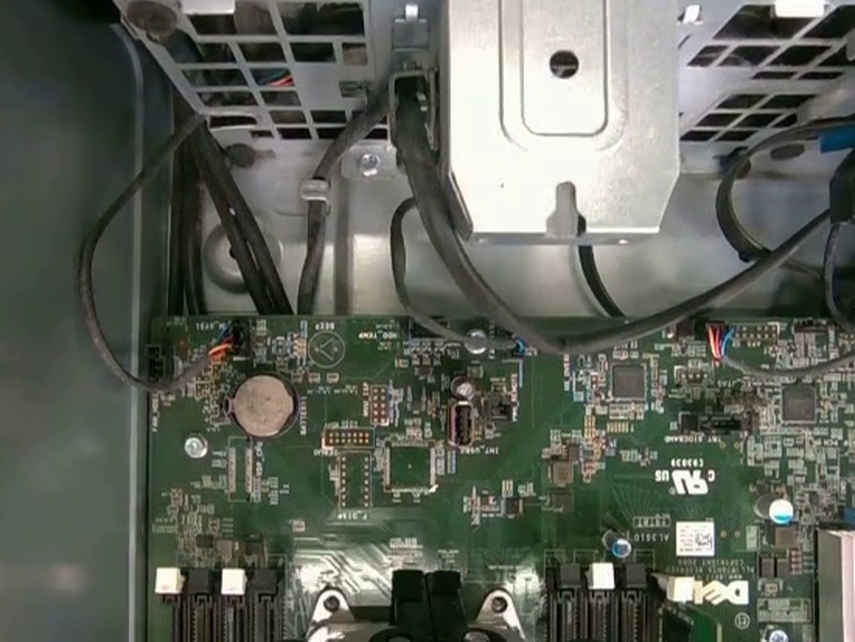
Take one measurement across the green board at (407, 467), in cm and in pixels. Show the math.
Physical size ≈ 22.7 cm
Edges: (150, 425), (813, 535)
Size in the image = √((813 − 150)² + (535 − 425)²) = 672 px
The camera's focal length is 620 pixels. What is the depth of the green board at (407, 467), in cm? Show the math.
Distance from the camera = focal length × physical size / size in the image = 620 × 22.7 / 672 = 20.9 cm
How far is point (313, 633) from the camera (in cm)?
20.0
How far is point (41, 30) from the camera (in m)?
0.148
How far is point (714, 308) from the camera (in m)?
0.198
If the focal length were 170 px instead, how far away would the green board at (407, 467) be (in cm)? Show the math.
Distance from the camera = focal length × physical size / size in the image = 170 × 22.7 / 672 = 5.7 cm
